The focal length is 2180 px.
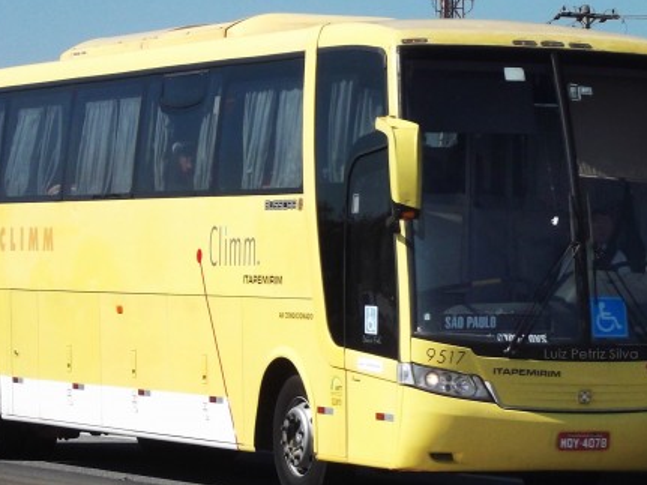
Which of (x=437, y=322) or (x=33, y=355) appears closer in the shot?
(x=437, y=322)

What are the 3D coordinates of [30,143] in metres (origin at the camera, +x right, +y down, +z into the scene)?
(-2.87, -0.97, 21.38)

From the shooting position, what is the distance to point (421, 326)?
1518cm

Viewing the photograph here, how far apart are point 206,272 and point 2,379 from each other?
15.0 feet

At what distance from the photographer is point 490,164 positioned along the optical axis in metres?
15.4

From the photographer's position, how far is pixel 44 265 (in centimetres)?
2107

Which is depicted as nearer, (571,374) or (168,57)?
(571,374)

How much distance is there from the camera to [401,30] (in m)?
15.7

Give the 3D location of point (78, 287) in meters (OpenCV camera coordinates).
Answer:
(-2.30, 0.42, 20.49)

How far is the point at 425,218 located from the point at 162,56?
15.4 ft

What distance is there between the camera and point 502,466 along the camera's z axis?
1510 centimetres

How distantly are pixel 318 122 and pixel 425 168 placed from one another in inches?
54.0

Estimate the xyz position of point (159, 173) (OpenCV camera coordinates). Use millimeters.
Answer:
(-1425, -601, 18955)

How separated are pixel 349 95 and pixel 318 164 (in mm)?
597

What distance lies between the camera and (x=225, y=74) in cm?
1809

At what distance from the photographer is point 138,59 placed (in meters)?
19.7

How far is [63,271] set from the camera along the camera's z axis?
68.0 feet

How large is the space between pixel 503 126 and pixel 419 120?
0.63 meters

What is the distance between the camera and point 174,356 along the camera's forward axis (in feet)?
61.6

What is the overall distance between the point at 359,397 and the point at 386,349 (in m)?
0.48

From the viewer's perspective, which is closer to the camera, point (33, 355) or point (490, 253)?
point (490, 253)
